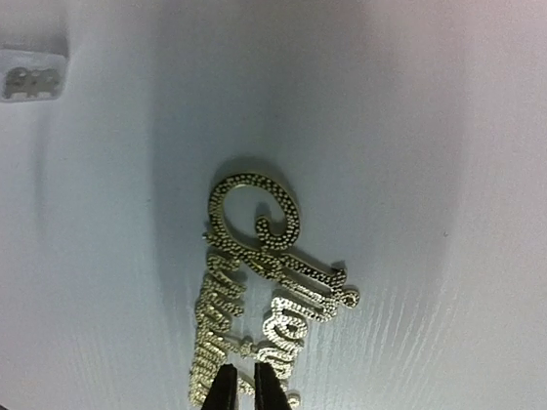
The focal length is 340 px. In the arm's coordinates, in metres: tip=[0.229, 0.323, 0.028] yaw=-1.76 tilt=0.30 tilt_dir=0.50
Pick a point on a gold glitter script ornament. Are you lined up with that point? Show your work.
Gold glitter script ornament: pixel (264, 262)
Spot straight below the gripper: (263, 323)
Gap right in the picture: about 0.000 m
Gap up in the picture: about 0.026 m
Picture right, in the arm's axes = (cos(yaw), sin(yaw)) = (cos(-1.76), sin(-1.76)) = (-0.188, -0.982)
Picture up, in the arm's axes = (-sin(yaw), cos(yaw)) = (0.982, -0.188)
Move = gap right * picture right + gap up * picture up = 0.000 * (-0.188, -0.982) + 0.026 * (0.982, -0.188) = (0.026, -0.005) m
Goal = tip + move = (0.229, 0.323) + (0.026, -0.005) = (0.255, 0.318) m
Distance to move = sqrt(0.026^2 + (-0.005)^2) = 0.026 m
Lined up (within 0.02 m)? 0.026 >= 0.02, so no
